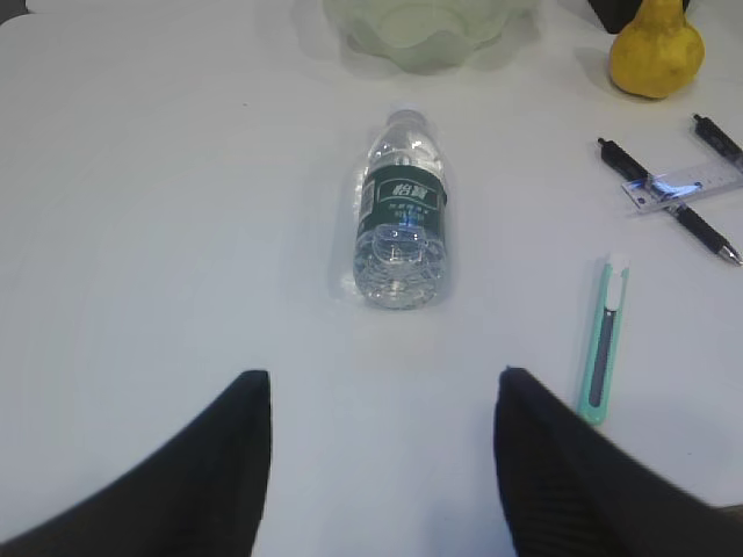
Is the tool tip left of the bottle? Yes.
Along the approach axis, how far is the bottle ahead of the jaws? 23.8 cm.
